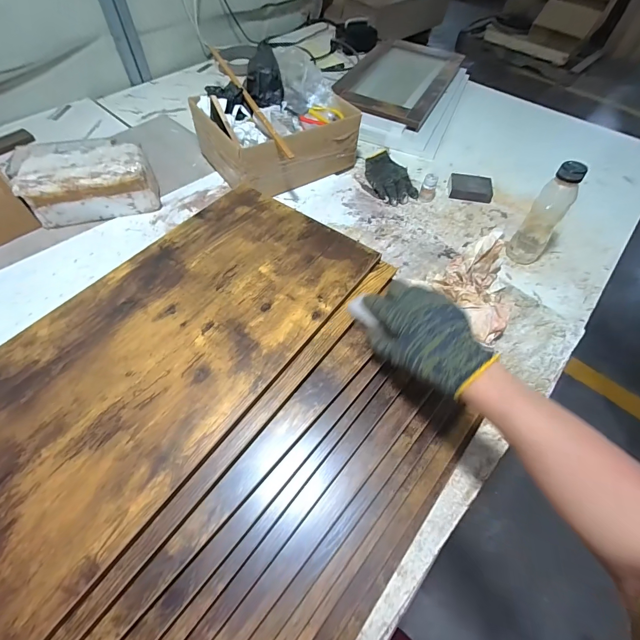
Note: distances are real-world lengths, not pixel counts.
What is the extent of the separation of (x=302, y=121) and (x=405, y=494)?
2.703 feet

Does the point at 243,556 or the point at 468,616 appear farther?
the point at 468,616

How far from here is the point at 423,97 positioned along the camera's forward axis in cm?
97.8

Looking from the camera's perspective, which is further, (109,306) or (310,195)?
(310,195)

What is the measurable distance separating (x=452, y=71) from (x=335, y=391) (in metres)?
1.249

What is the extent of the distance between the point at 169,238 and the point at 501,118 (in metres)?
1.135

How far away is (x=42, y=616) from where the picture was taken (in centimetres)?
25.1

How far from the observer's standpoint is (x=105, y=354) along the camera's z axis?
0.376m

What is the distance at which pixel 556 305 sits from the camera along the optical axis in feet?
2.110

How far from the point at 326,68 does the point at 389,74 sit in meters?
0.270

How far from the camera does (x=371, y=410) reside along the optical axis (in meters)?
0.408

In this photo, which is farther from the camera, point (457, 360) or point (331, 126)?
point (331, 126)

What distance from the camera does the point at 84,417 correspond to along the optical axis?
13.20 inches

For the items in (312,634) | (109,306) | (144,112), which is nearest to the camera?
(312,634)

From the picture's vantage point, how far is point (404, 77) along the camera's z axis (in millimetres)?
1050

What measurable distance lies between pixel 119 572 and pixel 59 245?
63.6 centimetres

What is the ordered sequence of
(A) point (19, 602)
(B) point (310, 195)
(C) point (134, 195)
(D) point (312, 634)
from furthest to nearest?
1. (B) point (310, 195)
2. (C) point (134, 195)
3. (D) point (312, 634)
4. (A) point (19, 602)

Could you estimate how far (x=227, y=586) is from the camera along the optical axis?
306 millimetres

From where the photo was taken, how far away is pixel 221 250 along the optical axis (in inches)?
18.56

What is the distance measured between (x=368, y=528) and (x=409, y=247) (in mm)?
526

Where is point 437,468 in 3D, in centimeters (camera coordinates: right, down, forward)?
(15.5, 19.5, 43.3)

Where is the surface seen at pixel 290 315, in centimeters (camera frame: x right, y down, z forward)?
(-3.7, -0.6, 41.1)

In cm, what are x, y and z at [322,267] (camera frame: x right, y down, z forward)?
(0.3, -7.3, 45.7)
